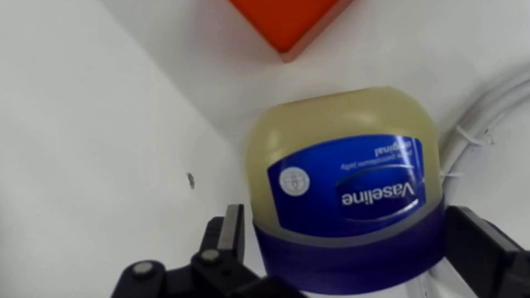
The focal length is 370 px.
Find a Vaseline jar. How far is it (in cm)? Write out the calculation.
Pixel: (344, 119)
Endpoints: (333, 94), (361, 293)
Apparent span = √((361 − 333)² + (293 − 94)²) = 201 px
Actual span ≈ 7.2 cm
Depth = focal length × actual span / apparent span = 370 × 7.2 / 201 = 13.3 cm
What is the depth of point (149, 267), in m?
0.107
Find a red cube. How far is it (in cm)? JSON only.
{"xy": [290, 10], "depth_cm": 10.6}
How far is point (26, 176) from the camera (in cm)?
17.9
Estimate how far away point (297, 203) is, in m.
0.130
